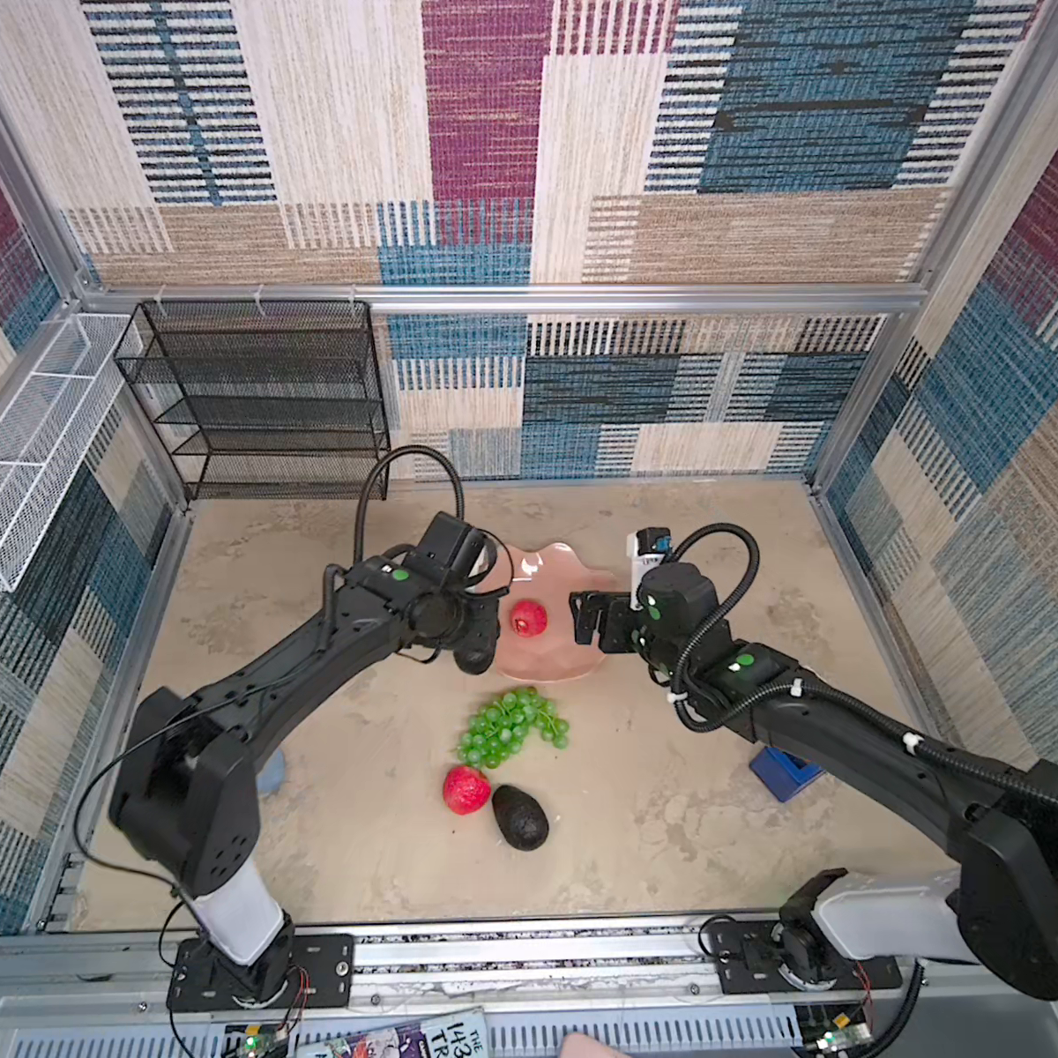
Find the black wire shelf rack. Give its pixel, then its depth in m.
(246, 407), 1.141 m
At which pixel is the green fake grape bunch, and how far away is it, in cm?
(500, 726), 89.0 cm
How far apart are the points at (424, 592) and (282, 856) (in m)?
0.451
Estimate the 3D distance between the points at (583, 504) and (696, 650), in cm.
59.3
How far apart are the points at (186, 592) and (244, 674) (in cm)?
67.0
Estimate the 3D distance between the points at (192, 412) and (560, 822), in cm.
85.1
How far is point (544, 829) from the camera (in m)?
0.805
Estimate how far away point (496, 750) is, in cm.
88.5
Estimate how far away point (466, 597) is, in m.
0.740
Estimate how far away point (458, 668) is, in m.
0.843
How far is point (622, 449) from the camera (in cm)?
123.0
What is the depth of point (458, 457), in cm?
123.2
